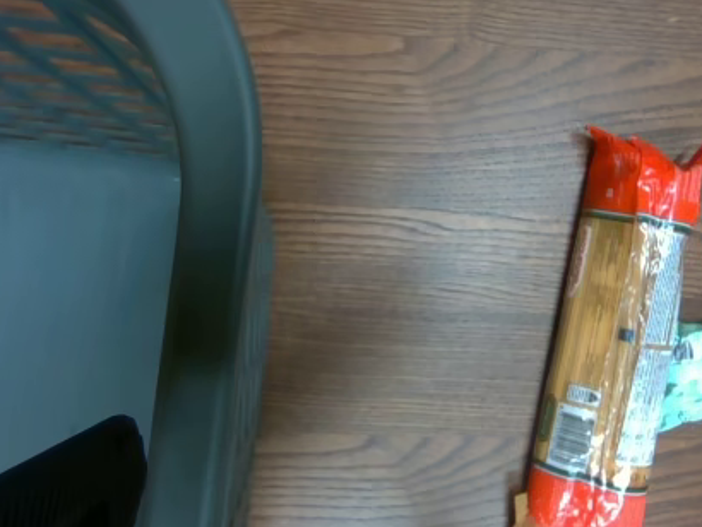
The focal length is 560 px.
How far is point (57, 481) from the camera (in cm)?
7.5
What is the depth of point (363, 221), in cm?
39.7
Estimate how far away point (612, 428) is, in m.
0.37
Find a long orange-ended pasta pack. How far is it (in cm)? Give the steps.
Pixel: (581, 507)
Endpoints: (556, 338), (667, 359)
Apparent span = √((667 − 556)² + (359 − 338)²) = 113 px
True span ≈ 7.3 cm
Distance from the camera = focal length × true span / apparent span = 560 × 7.3 / 113 = 36.2 cm
